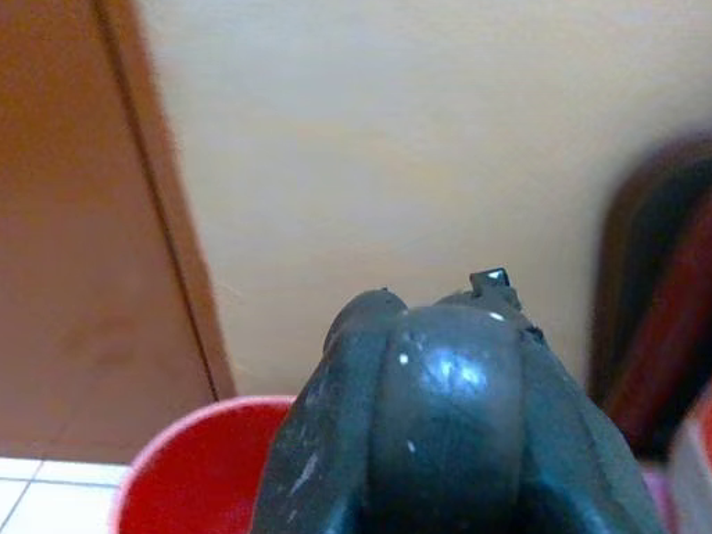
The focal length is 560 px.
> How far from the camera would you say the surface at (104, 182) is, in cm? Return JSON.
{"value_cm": 60.2}
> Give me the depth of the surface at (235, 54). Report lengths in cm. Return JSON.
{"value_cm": 49.2}
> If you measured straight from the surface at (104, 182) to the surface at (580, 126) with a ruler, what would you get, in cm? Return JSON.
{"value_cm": 47.6}
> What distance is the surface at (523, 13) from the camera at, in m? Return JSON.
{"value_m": 0.435}
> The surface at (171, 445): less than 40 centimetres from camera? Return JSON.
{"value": false}
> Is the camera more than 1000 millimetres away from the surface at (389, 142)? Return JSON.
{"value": false}
